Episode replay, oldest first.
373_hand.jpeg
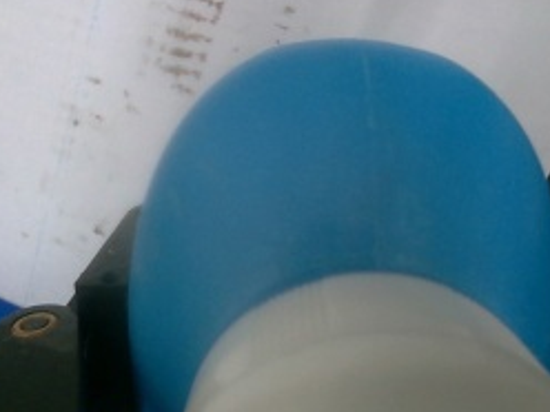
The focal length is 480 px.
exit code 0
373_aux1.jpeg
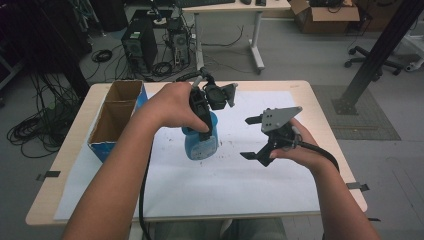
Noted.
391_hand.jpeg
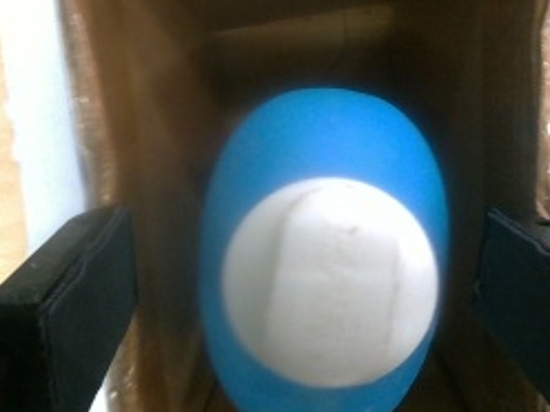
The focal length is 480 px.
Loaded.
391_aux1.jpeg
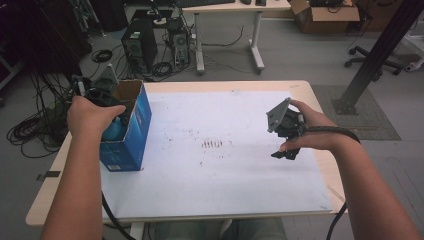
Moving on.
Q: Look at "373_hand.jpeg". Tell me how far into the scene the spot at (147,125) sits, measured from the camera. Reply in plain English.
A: About 312mm.
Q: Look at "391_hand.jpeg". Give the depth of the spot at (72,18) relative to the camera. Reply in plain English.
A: Roughly 98mm from the viewpoint.
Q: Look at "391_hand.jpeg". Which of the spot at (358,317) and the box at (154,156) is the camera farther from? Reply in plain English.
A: The box at (154,156) sits farther back.
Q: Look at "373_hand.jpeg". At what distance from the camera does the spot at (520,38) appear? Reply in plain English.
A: Around 279mm.
